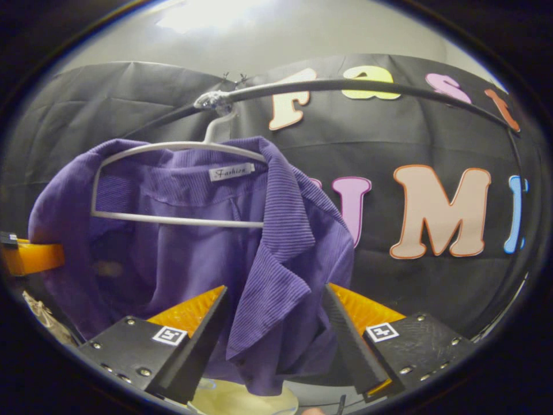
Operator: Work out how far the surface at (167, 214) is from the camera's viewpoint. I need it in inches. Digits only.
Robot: 6.7
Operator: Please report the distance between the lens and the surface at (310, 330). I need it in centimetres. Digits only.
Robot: 22.4
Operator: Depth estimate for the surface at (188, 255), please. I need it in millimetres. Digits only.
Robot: 174
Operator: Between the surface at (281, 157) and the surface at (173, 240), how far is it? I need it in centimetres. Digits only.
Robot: 15.4
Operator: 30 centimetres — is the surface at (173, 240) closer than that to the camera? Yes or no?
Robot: yes
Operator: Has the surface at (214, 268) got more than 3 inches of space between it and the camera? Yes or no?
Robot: yes
